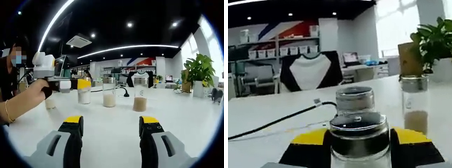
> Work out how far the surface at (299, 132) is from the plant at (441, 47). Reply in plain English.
Going straight from the surface at (299, 132) to the plant at (441, 47) covers 0.78 metres.
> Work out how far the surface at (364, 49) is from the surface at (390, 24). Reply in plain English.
Going straight from the surface at (364, 49) to the surface at (390, 24) covers 1.54 metres.
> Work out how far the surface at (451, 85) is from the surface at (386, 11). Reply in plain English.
Going straight from the surface at (451, 85) to the surface at (386, 11) covers 3.56 metres.
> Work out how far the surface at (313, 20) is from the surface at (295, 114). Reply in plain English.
Going straight from the surface at (313, 20) to the surface at (295, 114) covers 5.25 metres.
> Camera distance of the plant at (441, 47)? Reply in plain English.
In this image, the depth of the plant at (441, 47) is roughly 0.66 metres.
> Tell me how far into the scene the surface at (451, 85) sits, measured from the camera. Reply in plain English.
Measured from the camera, the surface at (451, 85) is 0.58 metres away.
